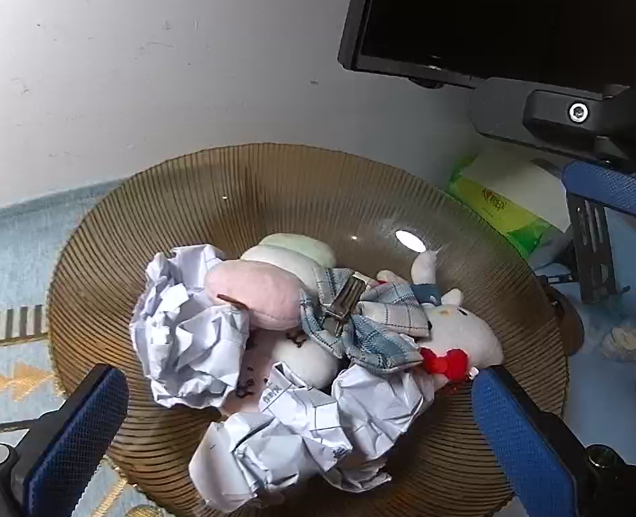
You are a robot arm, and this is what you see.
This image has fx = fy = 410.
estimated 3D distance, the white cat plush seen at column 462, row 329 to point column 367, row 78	23.0 cm
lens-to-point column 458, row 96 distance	39.4 cm
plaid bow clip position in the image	column 361, row 324
